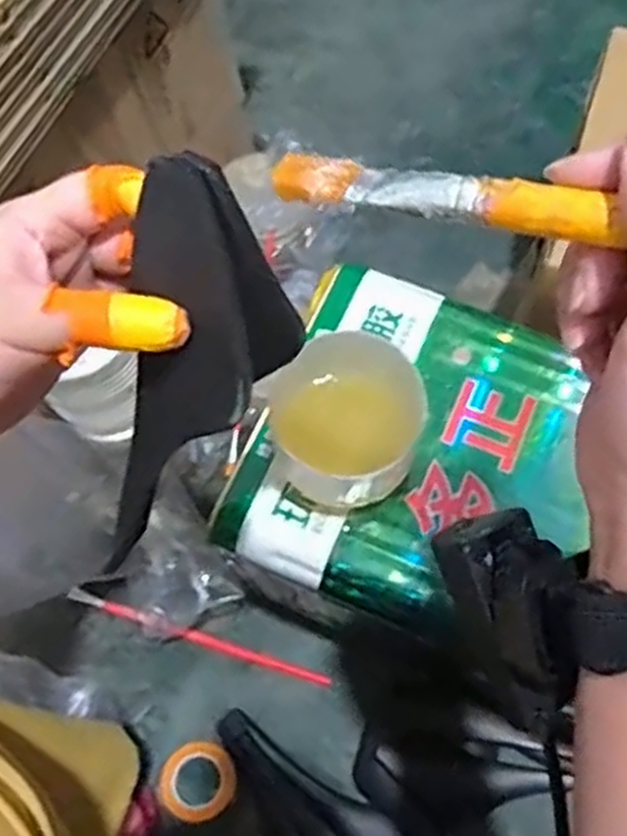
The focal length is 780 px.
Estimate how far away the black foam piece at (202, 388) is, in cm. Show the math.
Opposite edges: (152, 159), (117, 568)
Real size parallel to the image plane ≈ 17.9 cm
Apparent size = √((152 − 117)² + (568 − 159)²) = 410 px
Distance from the camera = focal length × real size ÷ apparent size = 780 × 17.9 ÷ 410 = 34.1 cm
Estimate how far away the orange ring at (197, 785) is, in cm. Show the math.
Opposite edges: (197, 740), (197, 824)
Real size parallel to the image plane ≈ 7.1 cm
Apparent size = 824 − 740 = 84 px
Distance from the camera = focal length × real size ÷ apparent size = 780 × 7.1 ÷ 84 = 65.9 cm
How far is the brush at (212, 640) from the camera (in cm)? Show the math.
Opposite edges: (67, 593), (331, 687)
Real size parallel to the image plane ≈ 25.4 cm
Apparent size = √((331 − 67)² + (687 − 593)²) = 280 px
Distance from the camera = focal length × real size ÷ apparent size = 780 × 25.4 ÷ 280 = 70.8 cm
